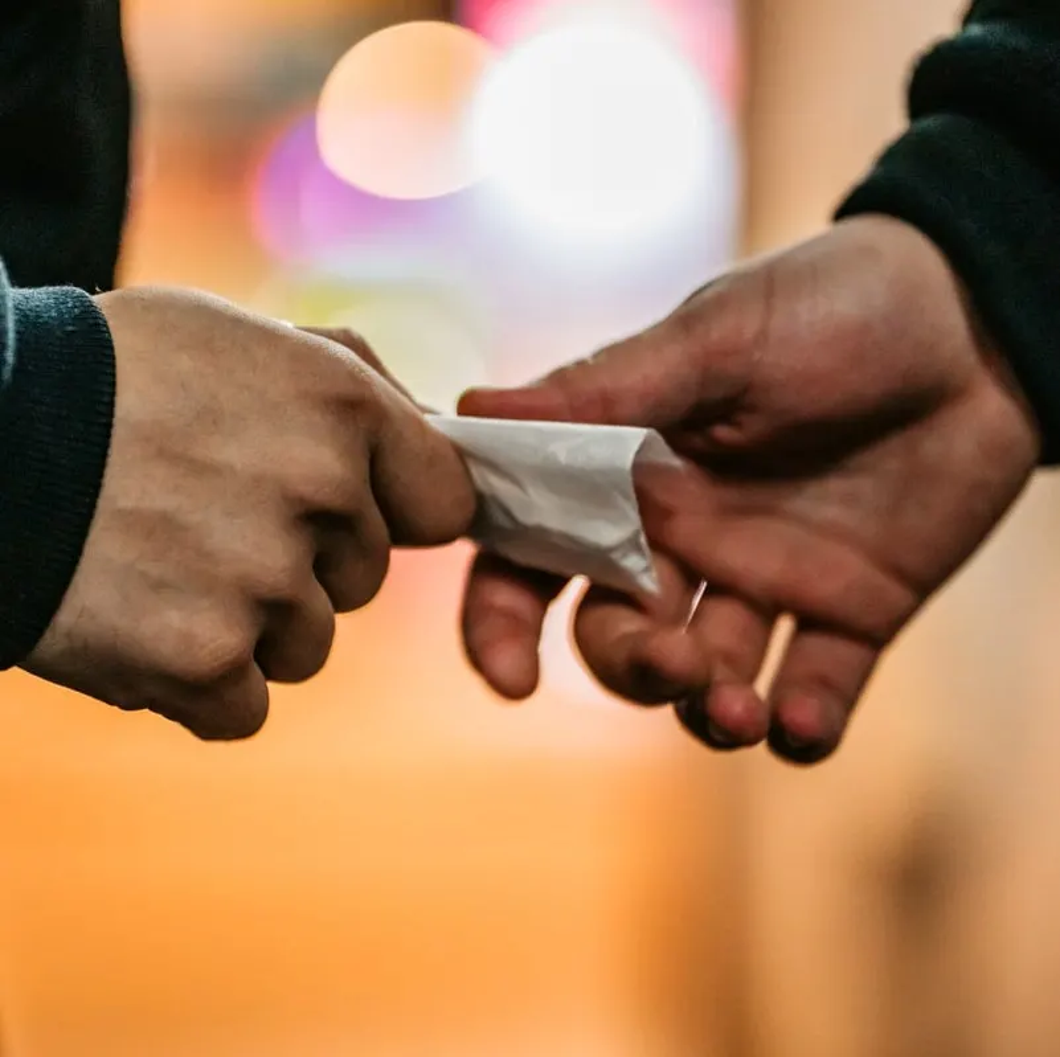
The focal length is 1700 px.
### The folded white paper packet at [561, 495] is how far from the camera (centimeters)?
39.3 centimeters

